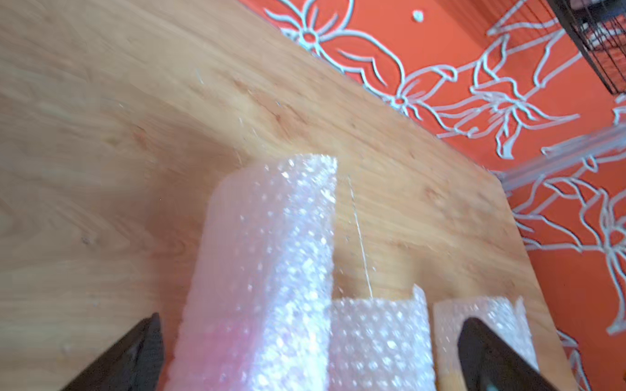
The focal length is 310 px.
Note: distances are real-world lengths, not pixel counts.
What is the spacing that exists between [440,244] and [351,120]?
23.0 centimetres

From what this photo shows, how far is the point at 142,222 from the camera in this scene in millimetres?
232

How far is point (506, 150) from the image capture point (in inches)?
31.08

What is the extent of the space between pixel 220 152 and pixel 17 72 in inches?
6.12

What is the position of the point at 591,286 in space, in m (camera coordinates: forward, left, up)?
(0.713, -0.614, -0.185)

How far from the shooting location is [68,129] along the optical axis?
0.723 feet

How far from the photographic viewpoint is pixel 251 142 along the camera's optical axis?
0.326 meters

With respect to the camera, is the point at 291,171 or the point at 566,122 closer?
the point at 291,171

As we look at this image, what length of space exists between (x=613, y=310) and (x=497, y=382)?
85.1 centimetres

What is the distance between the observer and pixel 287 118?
0.378 meters

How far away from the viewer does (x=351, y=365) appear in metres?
0.225

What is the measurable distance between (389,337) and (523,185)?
2.723 feet

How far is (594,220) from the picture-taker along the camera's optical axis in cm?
72.7

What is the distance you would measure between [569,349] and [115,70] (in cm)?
96.3

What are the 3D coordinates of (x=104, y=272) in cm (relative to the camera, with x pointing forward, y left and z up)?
(20.7, 13.7, -4.6)

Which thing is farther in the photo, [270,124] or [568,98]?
[568,98]

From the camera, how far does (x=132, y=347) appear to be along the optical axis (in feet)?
0.279

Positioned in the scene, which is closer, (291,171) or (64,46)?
(291,171)

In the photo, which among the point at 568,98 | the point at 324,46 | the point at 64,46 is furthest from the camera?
the point at 568,98

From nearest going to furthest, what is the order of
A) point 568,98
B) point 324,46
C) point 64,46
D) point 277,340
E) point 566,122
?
point 277,340
point 64,46
point 324,46
point 568,98
point 566,122

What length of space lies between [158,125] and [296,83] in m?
0.208

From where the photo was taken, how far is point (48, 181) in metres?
0.203

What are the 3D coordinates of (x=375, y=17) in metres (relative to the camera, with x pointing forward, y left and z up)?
(0.458, -0.097, 0.262)
